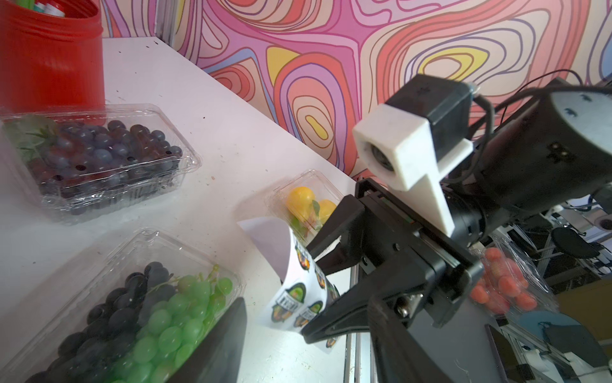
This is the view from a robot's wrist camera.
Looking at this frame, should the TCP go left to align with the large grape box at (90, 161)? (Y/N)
Y
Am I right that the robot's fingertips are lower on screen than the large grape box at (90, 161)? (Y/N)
Y.
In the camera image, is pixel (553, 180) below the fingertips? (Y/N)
N.
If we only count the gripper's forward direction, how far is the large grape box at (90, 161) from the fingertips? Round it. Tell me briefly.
Roughly 16 cm ahead of the tips.
